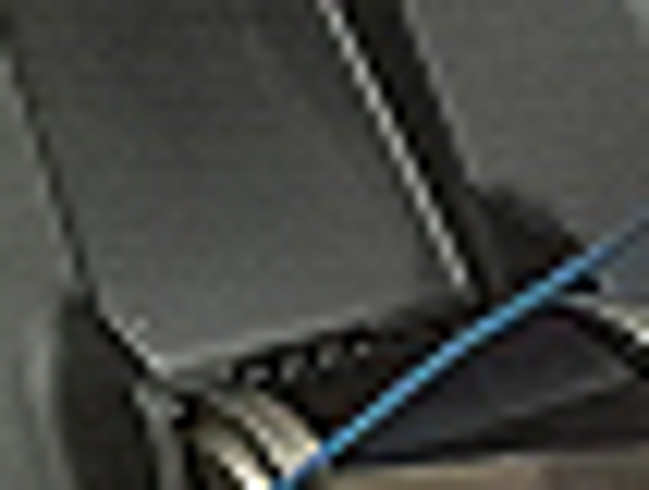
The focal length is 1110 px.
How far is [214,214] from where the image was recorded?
498 mm

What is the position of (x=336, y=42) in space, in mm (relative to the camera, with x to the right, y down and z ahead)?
(3, -97, 562)

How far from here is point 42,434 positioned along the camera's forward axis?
1.316ft

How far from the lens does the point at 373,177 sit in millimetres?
549

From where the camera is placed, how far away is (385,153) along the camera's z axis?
0.56m

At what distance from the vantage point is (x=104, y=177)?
0.47 metres

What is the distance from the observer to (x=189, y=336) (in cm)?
47.1

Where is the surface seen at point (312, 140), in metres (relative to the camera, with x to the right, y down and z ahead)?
(-0.008, -0.048, 0.538)

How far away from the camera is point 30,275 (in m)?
0.42

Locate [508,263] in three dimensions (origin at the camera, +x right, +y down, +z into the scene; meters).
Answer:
(0.080, 0.010, 0.550)

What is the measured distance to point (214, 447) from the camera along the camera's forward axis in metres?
0.37

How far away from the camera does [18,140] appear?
0.43m
